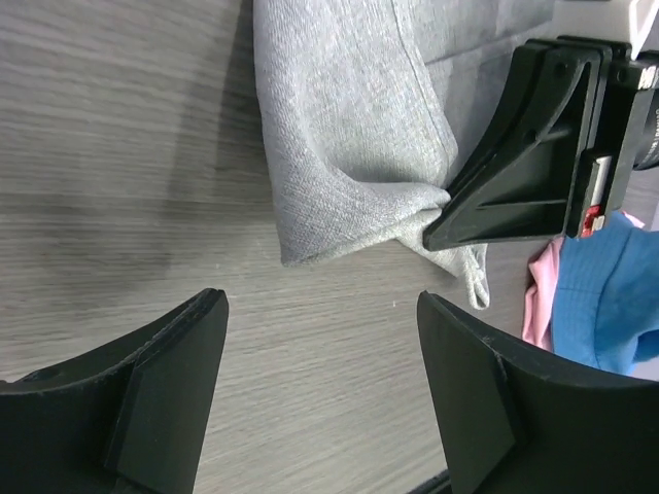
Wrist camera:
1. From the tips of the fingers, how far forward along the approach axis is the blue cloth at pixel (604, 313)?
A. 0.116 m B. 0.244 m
A. 0.116 m
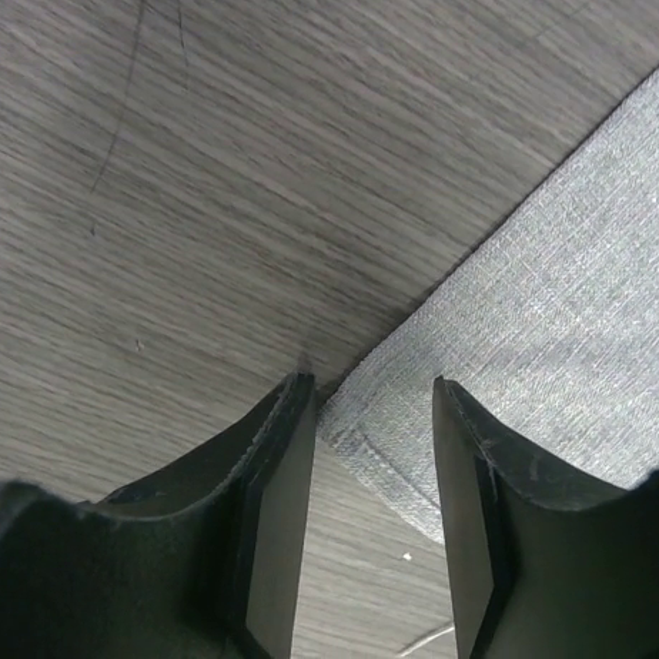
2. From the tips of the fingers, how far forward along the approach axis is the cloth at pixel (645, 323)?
0.022 m
